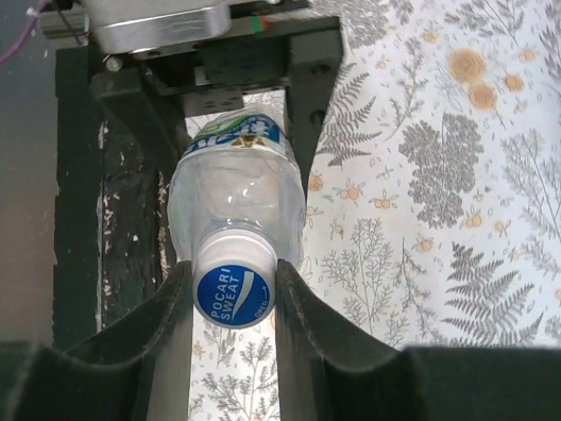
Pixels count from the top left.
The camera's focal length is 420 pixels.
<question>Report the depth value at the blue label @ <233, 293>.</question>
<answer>The picture puts the blue label @ <233, 293> at a depth of 13.7 cm.</answer>
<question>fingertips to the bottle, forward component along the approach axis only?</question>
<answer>Measured along the approach axis, the fingertips are short of the bottle by 3.3 cm.</answer>
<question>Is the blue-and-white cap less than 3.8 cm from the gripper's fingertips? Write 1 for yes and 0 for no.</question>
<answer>1</answer>
